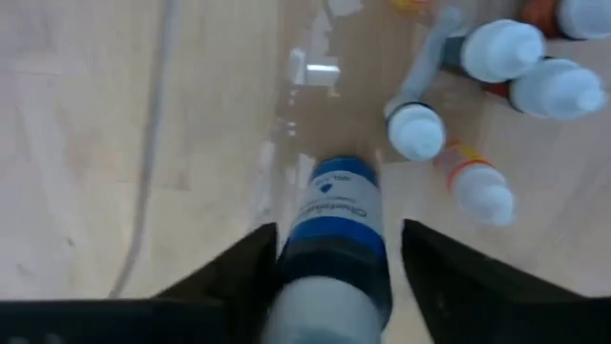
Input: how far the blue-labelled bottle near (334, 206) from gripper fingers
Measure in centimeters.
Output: 1.4
